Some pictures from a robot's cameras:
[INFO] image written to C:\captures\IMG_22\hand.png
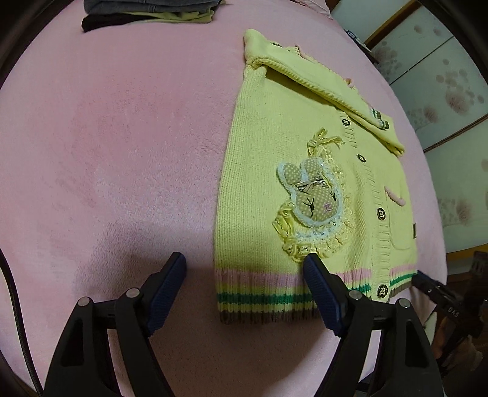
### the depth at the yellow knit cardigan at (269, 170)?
141 millimeters

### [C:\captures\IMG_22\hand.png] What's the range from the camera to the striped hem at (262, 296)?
113 millimeters

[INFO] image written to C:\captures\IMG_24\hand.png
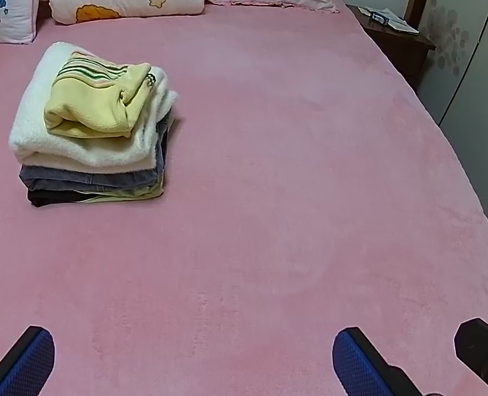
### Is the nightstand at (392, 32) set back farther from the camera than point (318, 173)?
Yes

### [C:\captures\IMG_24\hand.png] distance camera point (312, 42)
1056 millimeters

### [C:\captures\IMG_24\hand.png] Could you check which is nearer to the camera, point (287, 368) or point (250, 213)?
Point (287, 368)

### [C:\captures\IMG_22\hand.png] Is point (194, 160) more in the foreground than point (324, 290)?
No

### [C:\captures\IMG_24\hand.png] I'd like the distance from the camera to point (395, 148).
738 millimeters

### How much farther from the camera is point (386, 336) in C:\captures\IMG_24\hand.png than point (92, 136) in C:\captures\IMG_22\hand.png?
339 millimeters

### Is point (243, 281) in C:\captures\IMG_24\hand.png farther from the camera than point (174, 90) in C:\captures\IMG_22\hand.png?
Yes

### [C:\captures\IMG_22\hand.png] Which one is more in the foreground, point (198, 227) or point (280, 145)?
Point (198, 227)

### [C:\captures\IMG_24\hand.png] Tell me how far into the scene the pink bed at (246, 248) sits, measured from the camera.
518 millimeters

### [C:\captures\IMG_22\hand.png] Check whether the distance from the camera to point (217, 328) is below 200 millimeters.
Yes

